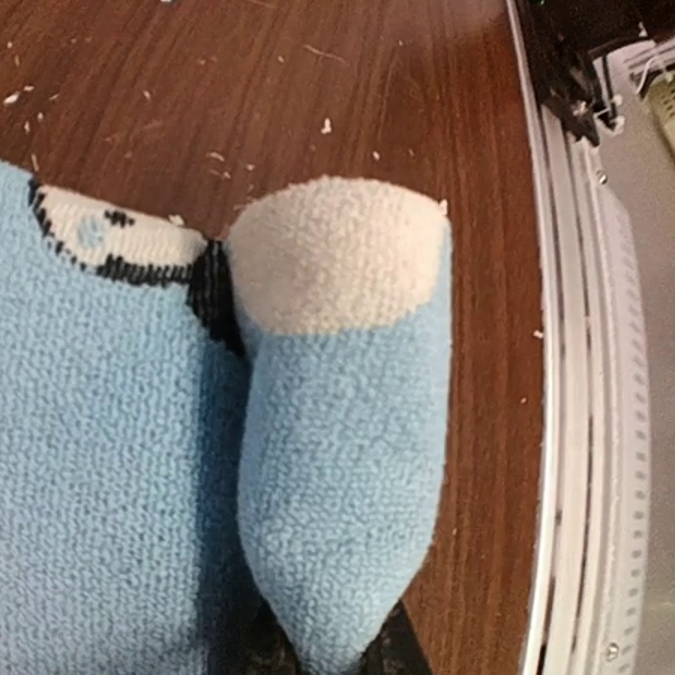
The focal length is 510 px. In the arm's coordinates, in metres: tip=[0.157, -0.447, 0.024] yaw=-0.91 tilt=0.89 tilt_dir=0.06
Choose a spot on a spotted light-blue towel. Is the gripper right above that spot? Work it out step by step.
Spotted light-blue towel: at (120, 428)
Going straight down, the gripper lands at: (282, 594)
Offset right in the image ≈ -0.043 m
Offset up in the image ≈ 0.035 m
Image right, in the arm's axes = (cos(yaw), sin(yaw)) = (cos(-0.91), sin(-0.91)) = (0.614, -0.790)
Image up, in the arm's axes = (-sin(yaw), cos(yaw)) = (0.790, 0.614)
Move = offset right × image right + offset up × image up = -0.043 × (0.614, -0.790) + 0.035 × (0.790, 0.614) = (0.001, 0.055) m
Target = tip + move = (0.157, -0.447) + (0.001, 0.055) = (0.158, -0.392) m
Distance to move = √(0.001² + 0.055²) = 0.055 m
Lined up (within 0.02 m)? 0.055 ≥ 0.02, so no
